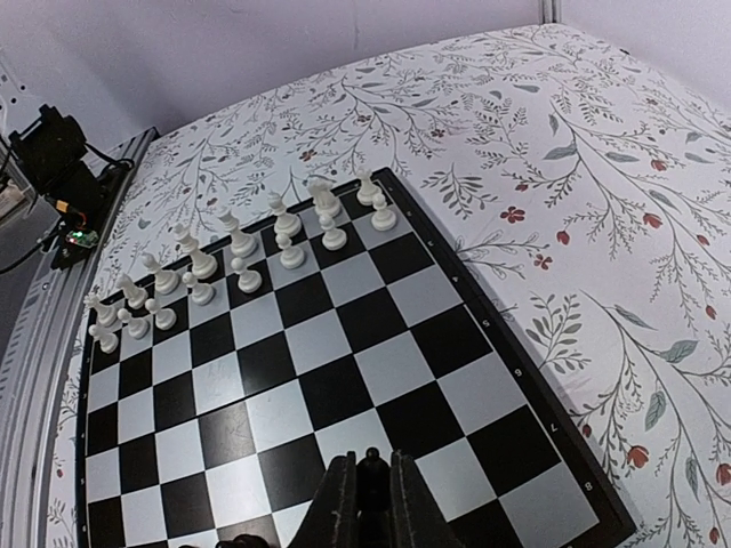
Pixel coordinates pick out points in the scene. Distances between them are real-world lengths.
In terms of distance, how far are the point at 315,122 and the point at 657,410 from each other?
40.5cm

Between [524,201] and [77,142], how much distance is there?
468mm

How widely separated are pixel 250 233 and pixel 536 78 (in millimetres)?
355

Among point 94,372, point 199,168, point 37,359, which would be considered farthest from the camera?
point 199,168

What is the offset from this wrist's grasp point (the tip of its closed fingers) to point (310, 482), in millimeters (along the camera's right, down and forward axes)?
(-27, 43, 64)

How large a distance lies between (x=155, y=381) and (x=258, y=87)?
0.52 m

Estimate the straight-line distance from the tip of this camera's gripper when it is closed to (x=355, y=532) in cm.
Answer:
2.7

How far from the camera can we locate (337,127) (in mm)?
391

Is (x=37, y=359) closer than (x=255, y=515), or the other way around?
(x=255, y=515)

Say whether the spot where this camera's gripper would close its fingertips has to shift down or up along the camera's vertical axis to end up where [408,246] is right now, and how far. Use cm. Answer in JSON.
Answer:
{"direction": "up", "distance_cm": 6.8}

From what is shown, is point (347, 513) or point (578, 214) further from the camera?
point (578, 214)

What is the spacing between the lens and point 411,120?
367mm

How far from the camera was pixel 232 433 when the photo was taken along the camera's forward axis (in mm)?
181

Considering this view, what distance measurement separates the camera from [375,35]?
55.1cm

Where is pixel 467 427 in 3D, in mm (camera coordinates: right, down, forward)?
(44, 69, 159)

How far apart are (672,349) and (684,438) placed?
0.167 ft

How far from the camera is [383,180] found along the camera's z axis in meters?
0.28

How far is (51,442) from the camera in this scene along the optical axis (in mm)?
215

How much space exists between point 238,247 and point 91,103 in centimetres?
52.6

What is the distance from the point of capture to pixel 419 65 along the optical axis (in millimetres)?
459

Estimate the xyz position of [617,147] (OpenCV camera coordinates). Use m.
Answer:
(0.216, -0.107, 0.278)

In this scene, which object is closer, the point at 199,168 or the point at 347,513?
the point at 347,513

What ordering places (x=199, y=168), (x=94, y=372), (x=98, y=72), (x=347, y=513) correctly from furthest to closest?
(x=98, y=72) → (x=199, y=168) → (x=94, y=372) → (x=347, y=513)

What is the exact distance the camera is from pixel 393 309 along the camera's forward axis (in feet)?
0.69

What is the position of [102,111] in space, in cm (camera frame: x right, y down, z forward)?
(-45.5, -27.5, 52.4)

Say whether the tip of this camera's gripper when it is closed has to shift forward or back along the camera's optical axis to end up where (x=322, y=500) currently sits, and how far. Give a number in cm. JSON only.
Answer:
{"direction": "back", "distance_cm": 2.3}

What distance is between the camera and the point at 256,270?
252mm
